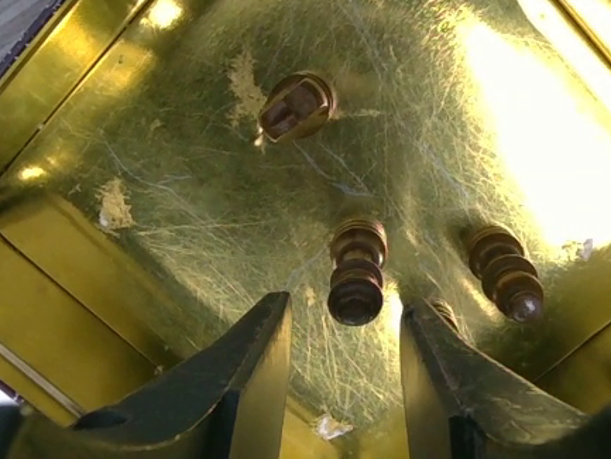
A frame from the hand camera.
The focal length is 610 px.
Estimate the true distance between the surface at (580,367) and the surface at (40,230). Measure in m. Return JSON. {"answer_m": 0.177}
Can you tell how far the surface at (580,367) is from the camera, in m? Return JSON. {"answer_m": 0.187}
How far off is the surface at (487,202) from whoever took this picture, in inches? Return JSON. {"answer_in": 7.2}
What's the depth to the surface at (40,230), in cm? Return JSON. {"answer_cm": 20.0}
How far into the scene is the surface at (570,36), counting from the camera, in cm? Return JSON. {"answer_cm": 16.7}
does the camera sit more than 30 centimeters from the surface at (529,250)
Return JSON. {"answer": false}
